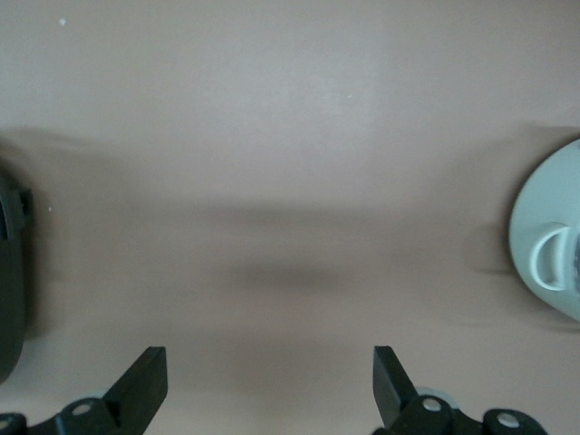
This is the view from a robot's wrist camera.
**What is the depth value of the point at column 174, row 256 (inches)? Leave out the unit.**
19.7

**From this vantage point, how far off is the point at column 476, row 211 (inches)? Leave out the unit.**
19.0

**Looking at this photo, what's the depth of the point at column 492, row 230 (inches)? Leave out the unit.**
19.2

